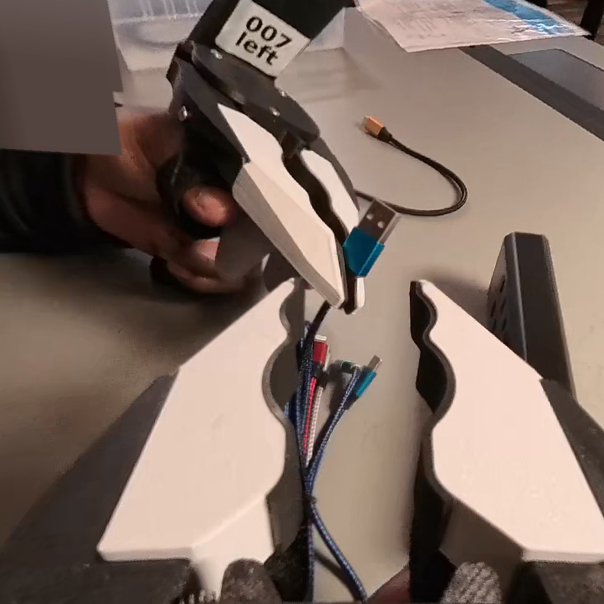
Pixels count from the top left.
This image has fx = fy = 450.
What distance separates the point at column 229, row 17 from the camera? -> 0.236 m
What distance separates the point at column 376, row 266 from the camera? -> 0.301 m
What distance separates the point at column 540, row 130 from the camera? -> 0.423 m
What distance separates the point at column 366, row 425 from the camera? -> 0.217 m
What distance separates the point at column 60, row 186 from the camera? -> 0.289 m
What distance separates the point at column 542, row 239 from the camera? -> 0.230 m
